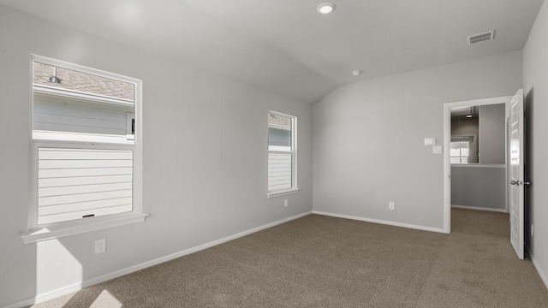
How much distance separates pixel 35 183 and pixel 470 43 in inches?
189

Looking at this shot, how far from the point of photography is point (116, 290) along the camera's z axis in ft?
7.80

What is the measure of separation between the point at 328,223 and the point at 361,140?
1.61 metres

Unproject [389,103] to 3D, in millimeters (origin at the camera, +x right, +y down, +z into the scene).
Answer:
(1963, -868, 4723)

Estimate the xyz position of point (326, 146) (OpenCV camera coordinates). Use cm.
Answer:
(103, -14, 544)

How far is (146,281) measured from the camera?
2.54 meters

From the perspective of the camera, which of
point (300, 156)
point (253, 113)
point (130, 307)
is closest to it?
point (130, 307)

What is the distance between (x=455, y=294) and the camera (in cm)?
230

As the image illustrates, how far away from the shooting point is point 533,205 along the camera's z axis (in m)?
2.96

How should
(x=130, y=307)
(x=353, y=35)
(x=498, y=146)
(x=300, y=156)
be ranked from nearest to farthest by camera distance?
1. (x=130, y=307)
2. (x=353, y=35)
3. (x=300, y=156)
4. (x=498, y=146)

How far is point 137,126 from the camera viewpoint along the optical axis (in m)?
2.85

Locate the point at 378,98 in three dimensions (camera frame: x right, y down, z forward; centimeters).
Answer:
(183, -96, 482)

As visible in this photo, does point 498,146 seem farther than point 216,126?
Yes

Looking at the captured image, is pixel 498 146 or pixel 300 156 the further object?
pixel 498 146

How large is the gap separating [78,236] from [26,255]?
0.35m

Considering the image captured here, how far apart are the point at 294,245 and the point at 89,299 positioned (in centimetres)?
221

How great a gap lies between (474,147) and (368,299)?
8.36m

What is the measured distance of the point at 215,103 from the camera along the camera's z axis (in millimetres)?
3652

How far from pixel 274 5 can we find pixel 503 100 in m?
3.42

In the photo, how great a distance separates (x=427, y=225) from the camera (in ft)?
14.3

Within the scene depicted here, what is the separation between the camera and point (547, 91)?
237 cm

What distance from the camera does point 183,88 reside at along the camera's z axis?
3254 millimetres

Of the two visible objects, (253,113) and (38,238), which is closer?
(38,238)
